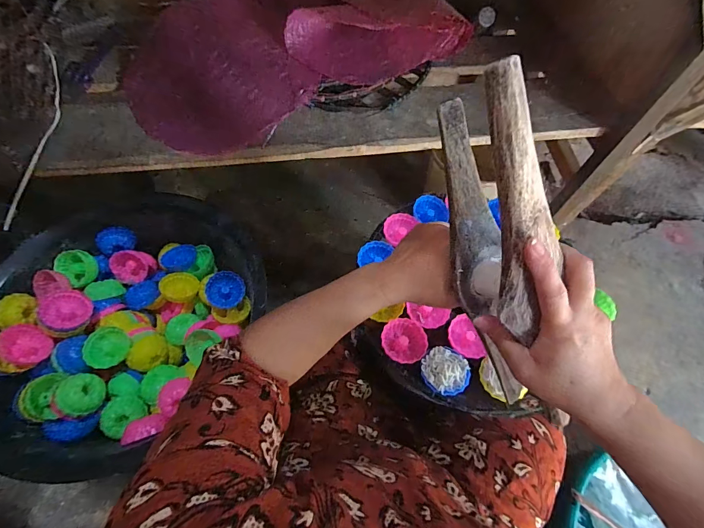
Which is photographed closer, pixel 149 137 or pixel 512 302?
pixel 512 302

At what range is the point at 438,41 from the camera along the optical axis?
1.884ft

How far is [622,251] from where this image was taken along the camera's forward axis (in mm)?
1049

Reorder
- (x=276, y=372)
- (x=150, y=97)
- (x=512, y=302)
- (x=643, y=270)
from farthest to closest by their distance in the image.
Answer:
(x=643, y=270)
(x=150, y=97)
(x=276, y=372)
(x=512, y=302)

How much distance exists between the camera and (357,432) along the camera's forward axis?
592mm

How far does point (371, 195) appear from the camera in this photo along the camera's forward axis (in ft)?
3.69

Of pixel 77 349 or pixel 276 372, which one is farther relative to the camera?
pixel 77 349

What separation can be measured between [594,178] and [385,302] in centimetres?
59.1

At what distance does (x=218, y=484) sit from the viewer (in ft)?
0.73

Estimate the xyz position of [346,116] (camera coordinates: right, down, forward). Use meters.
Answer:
(-0.010, -0.256, 0.606)

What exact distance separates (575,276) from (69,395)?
63.4 centimetres

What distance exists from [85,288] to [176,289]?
5.56 inches

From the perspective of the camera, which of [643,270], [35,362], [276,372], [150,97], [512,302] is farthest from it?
[643,270]

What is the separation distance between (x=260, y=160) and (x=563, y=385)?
0.49 m

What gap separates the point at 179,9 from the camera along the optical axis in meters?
0.62

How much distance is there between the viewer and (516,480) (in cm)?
51.6

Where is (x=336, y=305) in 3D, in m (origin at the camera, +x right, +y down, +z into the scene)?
(-0.015, 0.041, 0.345)

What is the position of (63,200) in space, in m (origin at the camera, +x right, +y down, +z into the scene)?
(-0.483, -0.107, 0.584)

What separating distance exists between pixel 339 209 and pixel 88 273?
64.5 centimetres

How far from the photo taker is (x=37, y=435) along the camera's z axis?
1.504 ft

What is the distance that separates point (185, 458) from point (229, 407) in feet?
0.17

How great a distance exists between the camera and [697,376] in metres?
0.87

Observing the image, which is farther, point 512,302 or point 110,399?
point 110,399
